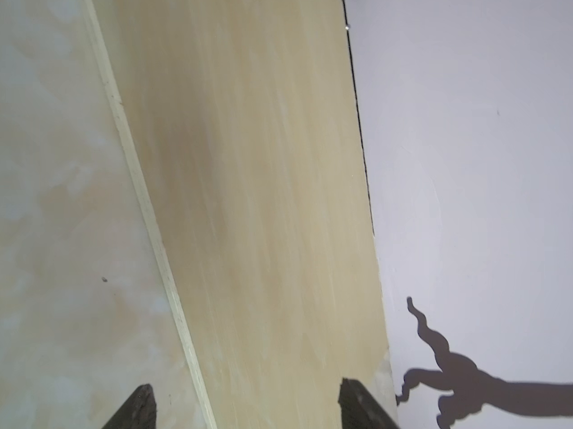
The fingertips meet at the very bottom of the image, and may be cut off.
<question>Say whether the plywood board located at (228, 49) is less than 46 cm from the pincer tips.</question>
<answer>Yes.</answer>
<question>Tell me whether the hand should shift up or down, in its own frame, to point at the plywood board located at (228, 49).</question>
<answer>Up.</answer>
